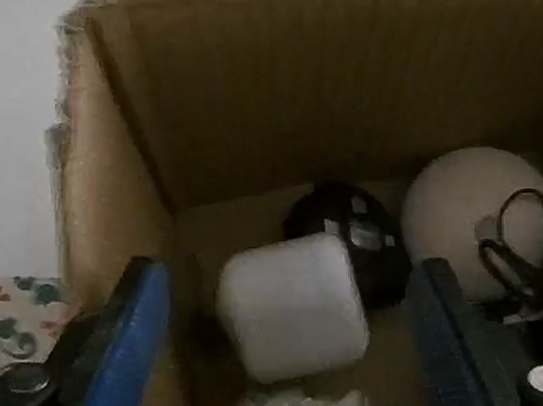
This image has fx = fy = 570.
**Question:** Is the white square charger block at (291, 311) less wide than 3.4 inches? Reply YES or NO.
**Answer:** YES.

**Question:** The white square charger block at (291, 311) stays where it is. Does the box at (224, 93) need to move up or down in the image to get there?
**Answer:** down

